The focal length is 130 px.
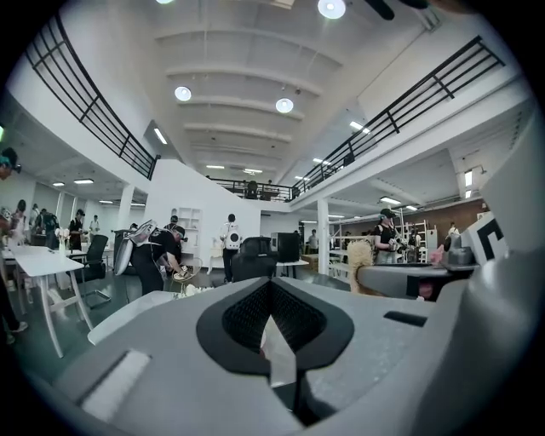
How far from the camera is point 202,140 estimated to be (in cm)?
540.4

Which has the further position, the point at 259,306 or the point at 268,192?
the point at 268,192

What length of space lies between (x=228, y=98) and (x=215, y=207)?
4100 millimetres

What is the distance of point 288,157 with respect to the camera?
6134mm

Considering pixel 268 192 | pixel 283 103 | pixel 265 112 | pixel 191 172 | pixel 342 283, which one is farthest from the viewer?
pixel 268 192

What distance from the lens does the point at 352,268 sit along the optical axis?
0.15 metres

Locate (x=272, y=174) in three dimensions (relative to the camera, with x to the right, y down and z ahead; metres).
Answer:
(0.065, -2.277, 7.101)

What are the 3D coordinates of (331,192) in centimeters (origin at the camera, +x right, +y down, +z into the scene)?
(176.9, -64.7, 351.1)

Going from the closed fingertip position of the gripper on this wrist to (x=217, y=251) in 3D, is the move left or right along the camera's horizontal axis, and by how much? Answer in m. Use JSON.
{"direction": "left", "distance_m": 1.622}

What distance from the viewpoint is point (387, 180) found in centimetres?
258.8

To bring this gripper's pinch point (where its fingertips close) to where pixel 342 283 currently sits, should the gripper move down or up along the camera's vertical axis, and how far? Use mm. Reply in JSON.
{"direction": "down", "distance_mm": 1690}

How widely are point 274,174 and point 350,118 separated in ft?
15.14

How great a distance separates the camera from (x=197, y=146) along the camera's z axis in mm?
5624

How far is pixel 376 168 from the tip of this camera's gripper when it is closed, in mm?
3270

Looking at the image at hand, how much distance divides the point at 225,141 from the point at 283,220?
15.787 feet

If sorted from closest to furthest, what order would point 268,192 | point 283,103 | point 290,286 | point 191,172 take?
point 290,286 < point 283,103 < point 191,172 < point 268,192

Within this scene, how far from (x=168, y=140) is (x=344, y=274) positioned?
26.259 ft

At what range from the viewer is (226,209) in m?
3.98

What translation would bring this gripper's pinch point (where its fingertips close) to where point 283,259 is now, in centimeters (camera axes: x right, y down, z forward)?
(18.7, 65.6, 187.6)

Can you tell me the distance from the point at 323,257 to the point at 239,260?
10.360 feet

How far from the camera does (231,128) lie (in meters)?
4.88

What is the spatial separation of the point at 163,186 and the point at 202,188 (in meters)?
1.32

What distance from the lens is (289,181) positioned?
6663 mm

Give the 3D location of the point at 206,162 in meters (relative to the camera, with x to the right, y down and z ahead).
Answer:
(-3.417, -2.810, 6.134)

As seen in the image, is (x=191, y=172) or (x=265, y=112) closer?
(x=191, y=172)

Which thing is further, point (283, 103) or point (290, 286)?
point (283, 103)

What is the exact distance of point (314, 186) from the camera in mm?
4181
